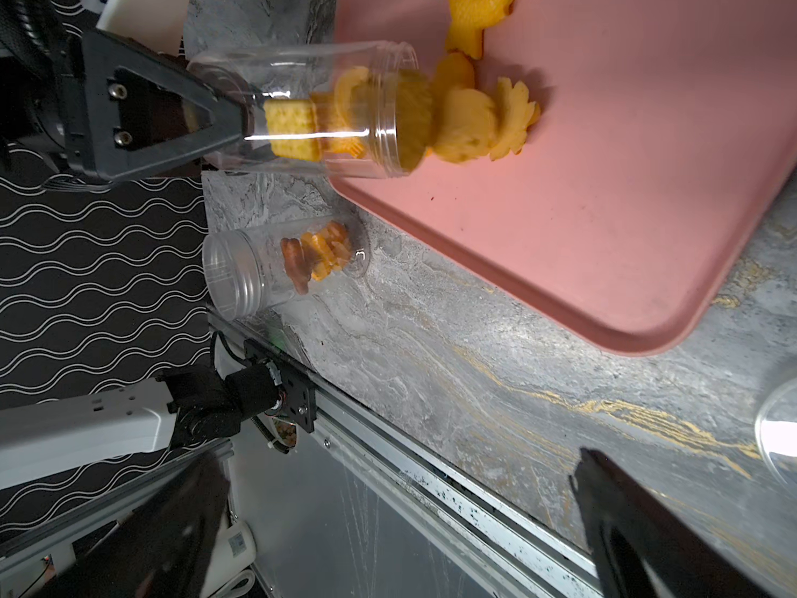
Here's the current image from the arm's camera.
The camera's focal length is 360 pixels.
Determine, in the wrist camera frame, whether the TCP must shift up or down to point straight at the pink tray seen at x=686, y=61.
Up.
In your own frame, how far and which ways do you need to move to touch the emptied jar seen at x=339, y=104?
Left by 3.3 cm; up by 7.6 cm; forward by 12.5 cm.
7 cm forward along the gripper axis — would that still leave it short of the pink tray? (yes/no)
Yes.
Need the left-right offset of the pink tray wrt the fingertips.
Right by 12.5 cm.
